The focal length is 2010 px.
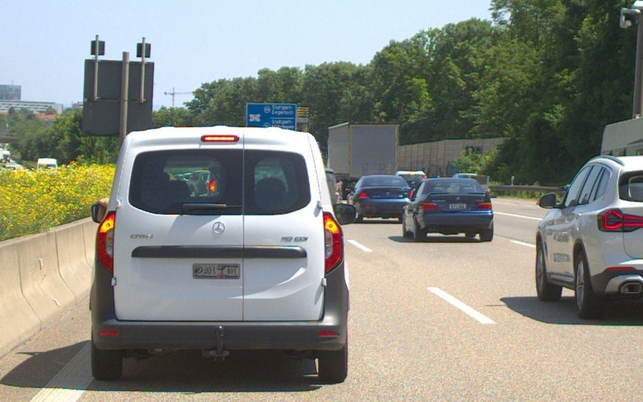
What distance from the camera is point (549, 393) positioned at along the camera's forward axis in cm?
1370

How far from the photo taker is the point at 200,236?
13.1 m

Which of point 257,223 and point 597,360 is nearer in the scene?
point 257,223

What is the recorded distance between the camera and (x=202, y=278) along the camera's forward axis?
1317cm

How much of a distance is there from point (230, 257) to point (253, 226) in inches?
10.1

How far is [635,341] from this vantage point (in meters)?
18.0

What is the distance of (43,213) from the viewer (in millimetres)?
19824

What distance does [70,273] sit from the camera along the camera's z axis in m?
21.3

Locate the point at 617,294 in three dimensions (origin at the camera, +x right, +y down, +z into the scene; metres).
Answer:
(2.91, 0.91, 19.81)

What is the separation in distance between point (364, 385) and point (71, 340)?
442cm

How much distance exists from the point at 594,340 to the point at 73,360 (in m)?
4.97

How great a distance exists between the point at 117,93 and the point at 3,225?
1400 inches

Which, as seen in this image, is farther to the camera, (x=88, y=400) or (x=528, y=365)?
(x=528, y=365)

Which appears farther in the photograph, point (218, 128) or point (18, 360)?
point (18, 360)

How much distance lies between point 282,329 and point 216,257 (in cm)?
64

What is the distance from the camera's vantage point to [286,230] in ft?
43.1

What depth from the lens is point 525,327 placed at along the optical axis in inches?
765

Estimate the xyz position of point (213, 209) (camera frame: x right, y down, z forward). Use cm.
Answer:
(-70, 5, 1310)

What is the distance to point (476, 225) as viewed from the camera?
138 feet

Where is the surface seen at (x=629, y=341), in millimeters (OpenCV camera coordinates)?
(2737, 1239, 17920)

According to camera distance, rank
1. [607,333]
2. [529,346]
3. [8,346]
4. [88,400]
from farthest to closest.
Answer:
[607,333] → [529,346] → [8,346] → [88,400]

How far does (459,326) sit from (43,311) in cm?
410

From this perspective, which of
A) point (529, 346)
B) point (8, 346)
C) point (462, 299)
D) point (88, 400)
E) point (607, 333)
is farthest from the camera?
point (462, 299)
